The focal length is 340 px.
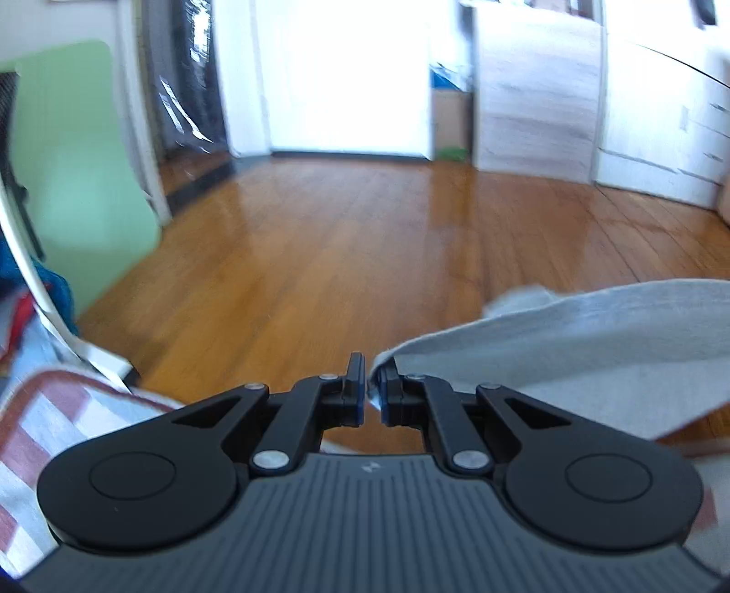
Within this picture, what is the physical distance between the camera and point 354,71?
3.516ft

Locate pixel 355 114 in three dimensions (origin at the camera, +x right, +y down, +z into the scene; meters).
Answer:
(-0.062, -0.663, 1.168)

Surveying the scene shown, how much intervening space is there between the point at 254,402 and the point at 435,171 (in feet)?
3.521

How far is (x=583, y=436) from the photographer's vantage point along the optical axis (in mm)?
62

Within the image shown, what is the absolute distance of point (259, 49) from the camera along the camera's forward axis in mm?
1100

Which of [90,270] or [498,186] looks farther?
[498,186]

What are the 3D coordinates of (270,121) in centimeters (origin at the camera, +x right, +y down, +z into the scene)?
(-42.9, -71.5, 127.5)

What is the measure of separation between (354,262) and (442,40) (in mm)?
907

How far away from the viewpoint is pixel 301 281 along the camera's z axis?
58.4 cm

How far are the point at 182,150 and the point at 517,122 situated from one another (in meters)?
1.876

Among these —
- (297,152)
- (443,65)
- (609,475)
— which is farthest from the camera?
(297,152)

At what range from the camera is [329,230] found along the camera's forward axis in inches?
28.99

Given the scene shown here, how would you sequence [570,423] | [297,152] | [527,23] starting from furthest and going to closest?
1. [297,152]
2. [527,23]
3. [570,423]

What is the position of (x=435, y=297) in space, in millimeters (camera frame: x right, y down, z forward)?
(100, 12, 533)

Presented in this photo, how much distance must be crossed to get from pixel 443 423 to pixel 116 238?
0.872m

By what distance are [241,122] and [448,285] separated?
127.0 cm

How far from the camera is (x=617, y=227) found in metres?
0.723

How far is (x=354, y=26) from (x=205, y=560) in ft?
4.493

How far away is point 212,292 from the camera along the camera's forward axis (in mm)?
573

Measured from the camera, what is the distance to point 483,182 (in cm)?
96.3

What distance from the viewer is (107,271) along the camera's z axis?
2.082 feet

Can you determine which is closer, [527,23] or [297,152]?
[527,23]

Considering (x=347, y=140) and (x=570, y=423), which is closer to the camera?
(x=570, y=423)
